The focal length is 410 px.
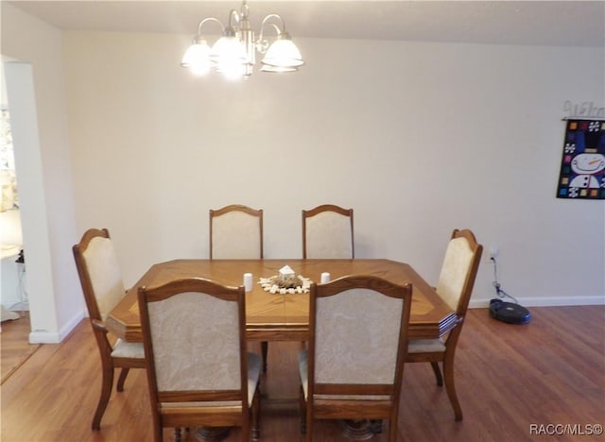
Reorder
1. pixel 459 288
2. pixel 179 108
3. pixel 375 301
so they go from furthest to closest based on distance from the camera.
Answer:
1. pixel 179 108
2. pixel 459 288
3. pixel 375 301

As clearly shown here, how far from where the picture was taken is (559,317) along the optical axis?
3664 mm

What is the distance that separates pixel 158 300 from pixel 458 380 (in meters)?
2.07

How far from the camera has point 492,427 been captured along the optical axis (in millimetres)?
2238

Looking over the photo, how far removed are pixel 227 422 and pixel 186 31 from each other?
8.99 feet

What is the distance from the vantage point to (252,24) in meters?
2.91

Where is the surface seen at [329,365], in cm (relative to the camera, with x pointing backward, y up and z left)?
(-170, -60, -11)

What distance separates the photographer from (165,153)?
3383 millimetres

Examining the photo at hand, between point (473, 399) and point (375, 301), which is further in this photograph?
point (473, 399)

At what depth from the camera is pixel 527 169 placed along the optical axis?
145 inches

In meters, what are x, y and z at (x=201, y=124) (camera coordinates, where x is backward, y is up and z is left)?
(-3.36, 0.79, 0.82)

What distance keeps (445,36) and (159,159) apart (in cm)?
246

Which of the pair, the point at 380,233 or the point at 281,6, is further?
the point at 380,233

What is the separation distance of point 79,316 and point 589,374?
12.6 feet

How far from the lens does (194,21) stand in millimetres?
2896

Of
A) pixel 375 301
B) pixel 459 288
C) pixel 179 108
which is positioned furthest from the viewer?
pixel 179 108

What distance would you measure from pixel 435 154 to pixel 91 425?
10.3 ft

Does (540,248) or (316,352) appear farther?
(540,248)

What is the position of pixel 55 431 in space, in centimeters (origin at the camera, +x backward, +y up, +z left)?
(-216, -110, 129)

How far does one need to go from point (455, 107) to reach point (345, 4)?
1479 millimetres

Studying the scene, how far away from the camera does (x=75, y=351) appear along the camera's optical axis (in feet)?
9.69

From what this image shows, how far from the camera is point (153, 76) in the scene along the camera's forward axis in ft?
10.7

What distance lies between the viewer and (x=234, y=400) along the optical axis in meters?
1.71
